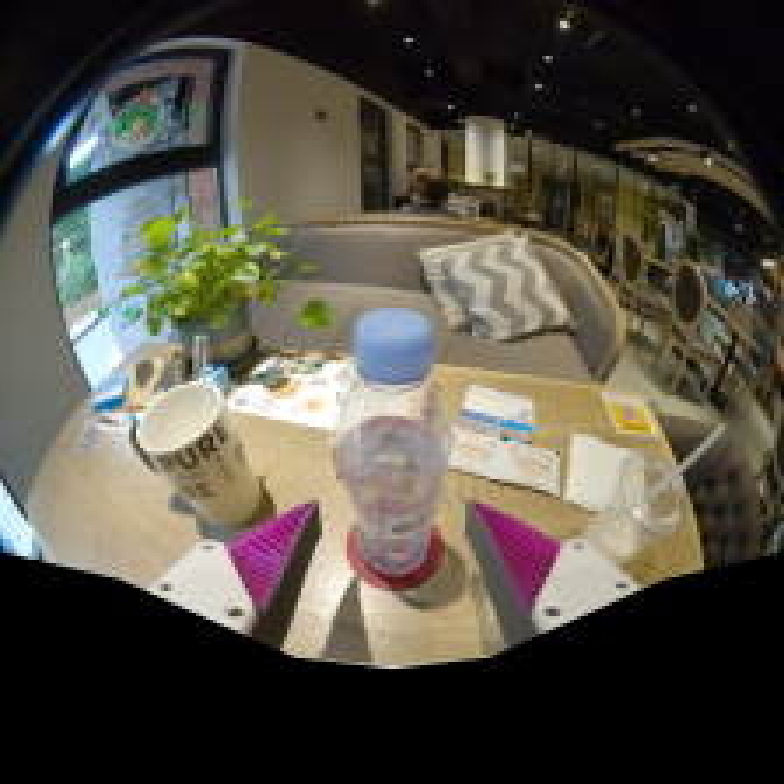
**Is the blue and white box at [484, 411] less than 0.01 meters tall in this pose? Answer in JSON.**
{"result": false}

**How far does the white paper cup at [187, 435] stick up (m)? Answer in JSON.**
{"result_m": 0.130}

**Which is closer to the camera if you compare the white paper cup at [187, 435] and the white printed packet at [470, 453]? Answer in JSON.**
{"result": "white paper cup"}

